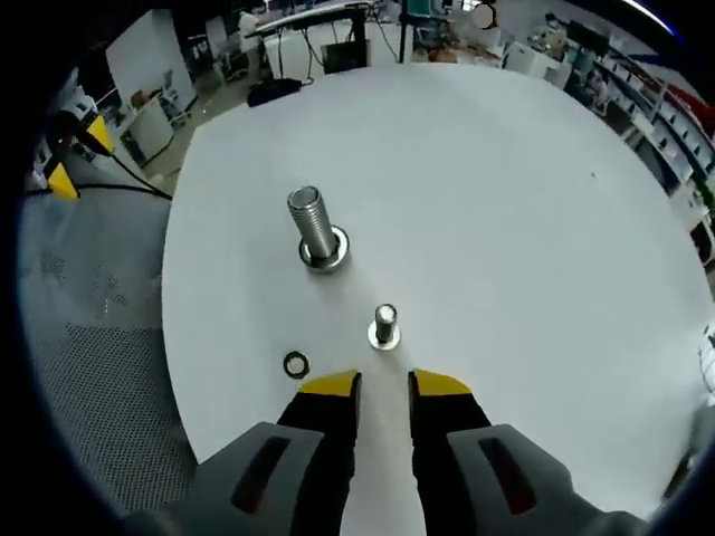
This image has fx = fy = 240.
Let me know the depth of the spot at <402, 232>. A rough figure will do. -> About 188 mm.
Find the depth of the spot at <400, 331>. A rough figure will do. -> About 153 mm.
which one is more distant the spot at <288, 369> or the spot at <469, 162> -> The spot at <469, 162>.
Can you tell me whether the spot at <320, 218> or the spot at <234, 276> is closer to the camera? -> The spot at <320, 218>.
